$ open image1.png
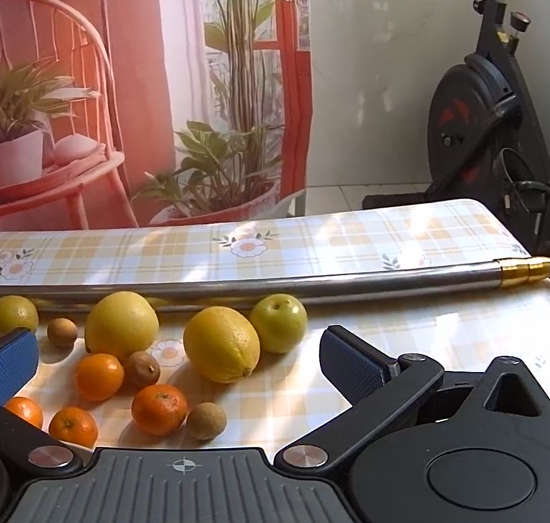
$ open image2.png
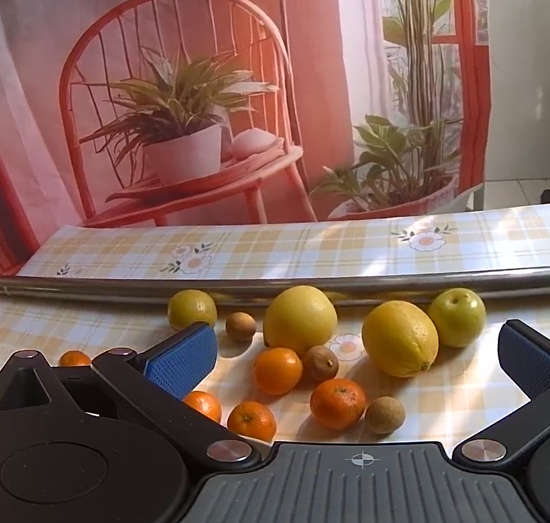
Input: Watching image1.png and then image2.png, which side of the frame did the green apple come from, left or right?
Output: left
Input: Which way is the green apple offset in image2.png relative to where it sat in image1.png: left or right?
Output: right
